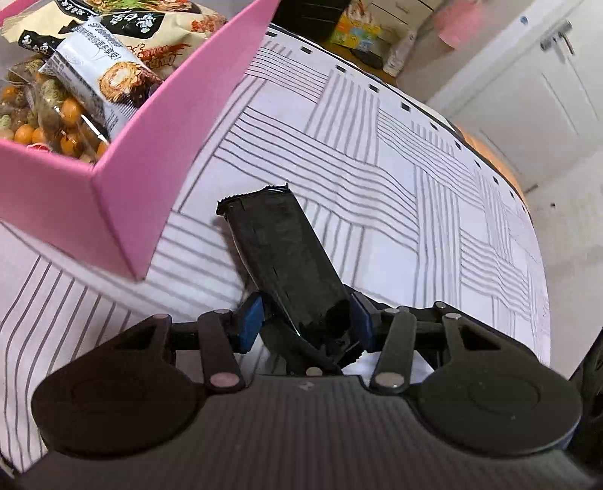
<question>Of the spot at pixel <314, 261> and the spot at pixel <437, 114>, which sits deeper in the scene?</question>
<answer>spot at pixel <437, 114></answer>
<question>distance from camera to the spot at pixel <226, 163>, in m? Digits only.</question>
<answer>0.184</answer>
<question>From where this photo was taken, how far away is the spot at pixel <374, 432>, in m? Digits only.</question>
<answer>0.045</answer>
